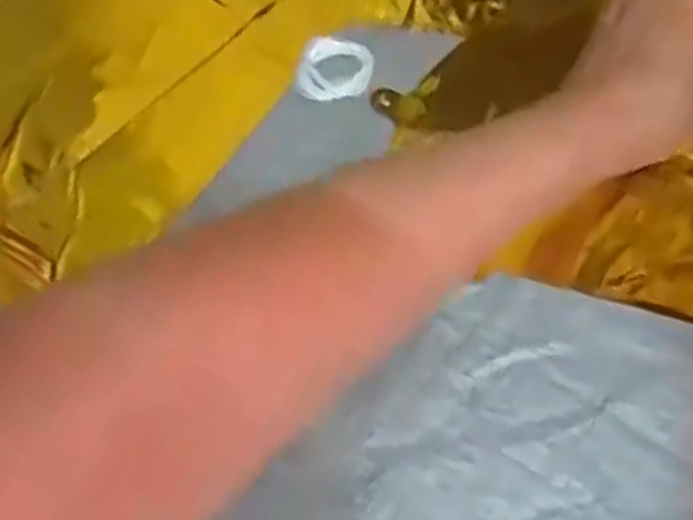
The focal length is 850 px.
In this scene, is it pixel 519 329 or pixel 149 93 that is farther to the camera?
pixel 149 93

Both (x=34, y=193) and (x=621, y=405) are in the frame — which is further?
(x=34, y=193)

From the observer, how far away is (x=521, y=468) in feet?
1.120

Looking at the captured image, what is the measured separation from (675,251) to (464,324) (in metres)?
0.114

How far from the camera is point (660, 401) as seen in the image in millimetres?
355

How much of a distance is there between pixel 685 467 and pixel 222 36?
1.036 feet

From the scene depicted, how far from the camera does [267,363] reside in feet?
0.790

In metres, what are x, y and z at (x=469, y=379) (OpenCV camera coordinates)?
(0.052, 0.051, 0.361)

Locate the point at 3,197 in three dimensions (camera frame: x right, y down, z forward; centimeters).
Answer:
(-16.1, -2.9, 39.8)

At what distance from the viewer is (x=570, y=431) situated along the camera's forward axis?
0.350m

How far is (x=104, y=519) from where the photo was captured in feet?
0.684

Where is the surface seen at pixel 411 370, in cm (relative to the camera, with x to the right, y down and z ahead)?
(2.8, 4.7, 36.2)

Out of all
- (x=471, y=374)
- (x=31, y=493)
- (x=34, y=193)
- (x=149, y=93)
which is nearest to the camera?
(x=31, y=493)

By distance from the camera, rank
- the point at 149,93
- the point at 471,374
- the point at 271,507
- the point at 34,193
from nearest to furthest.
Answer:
the point at 271,507 < the point at 471,374 < the point at 34,193 < the point at 149,93

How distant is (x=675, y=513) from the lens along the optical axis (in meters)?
0.332

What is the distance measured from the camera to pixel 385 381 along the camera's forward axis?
358mm

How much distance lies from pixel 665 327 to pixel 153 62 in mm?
289

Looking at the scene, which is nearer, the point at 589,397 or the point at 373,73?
the point at 589,397

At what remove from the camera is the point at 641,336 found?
0.370 m

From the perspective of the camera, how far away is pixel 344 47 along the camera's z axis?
45.8cm

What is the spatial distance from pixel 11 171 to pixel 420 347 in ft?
0.697

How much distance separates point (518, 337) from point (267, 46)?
21.5 centimetres

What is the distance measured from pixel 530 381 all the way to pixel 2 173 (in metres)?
0.263
